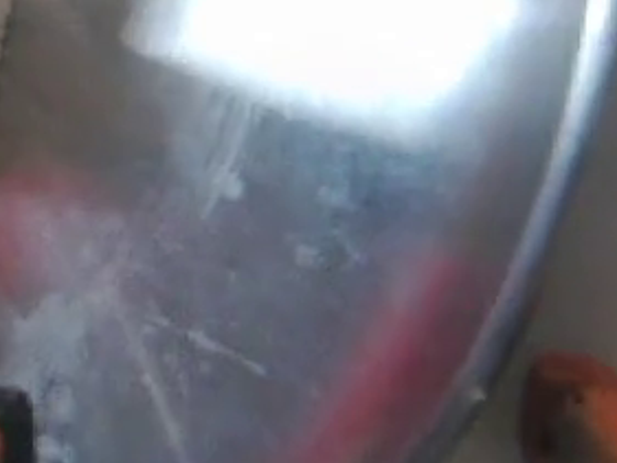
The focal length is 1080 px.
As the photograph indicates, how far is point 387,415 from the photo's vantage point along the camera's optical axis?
134 mm

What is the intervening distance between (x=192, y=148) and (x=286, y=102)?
1.8 centimetres

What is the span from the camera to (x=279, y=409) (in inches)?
5.75

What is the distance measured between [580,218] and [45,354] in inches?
3.52

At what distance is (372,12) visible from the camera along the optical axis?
12.7cm

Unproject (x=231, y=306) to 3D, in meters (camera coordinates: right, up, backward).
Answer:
(-0.011, -0.010, -0.148)

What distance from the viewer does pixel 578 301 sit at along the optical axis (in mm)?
129

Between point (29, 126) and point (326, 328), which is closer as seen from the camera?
point (326, 328)

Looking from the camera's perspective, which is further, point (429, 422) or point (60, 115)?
point (60, 115)

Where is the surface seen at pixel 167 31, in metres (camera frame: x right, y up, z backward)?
(-0.019, 0.027, -0.145)

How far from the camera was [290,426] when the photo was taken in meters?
0.15

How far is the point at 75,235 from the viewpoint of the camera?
0.537 ft

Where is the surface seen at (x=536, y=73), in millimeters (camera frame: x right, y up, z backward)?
(24, 17, -115)

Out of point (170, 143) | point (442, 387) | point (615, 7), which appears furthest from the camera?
point (170, 143)

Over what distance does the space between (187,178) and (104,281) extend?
0.02 meters

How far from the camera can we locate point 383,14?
0.13 m

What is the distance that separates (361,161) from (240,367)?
3.6cm

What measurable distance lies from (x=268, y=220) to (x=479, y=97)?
3.5 centimetres

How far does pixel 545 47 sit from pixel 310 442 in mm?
61

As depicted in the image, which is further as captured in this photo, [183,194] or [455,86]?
[183,194]

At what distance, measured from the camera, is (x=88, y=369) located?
0.550 ft

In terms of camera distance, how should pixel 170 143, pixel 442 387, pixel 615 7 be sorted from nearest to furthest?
1. pixel 615 7
2. pixel 442 387
3. pixel 170 143

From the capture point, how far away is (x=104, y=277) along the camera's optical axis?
0.16m
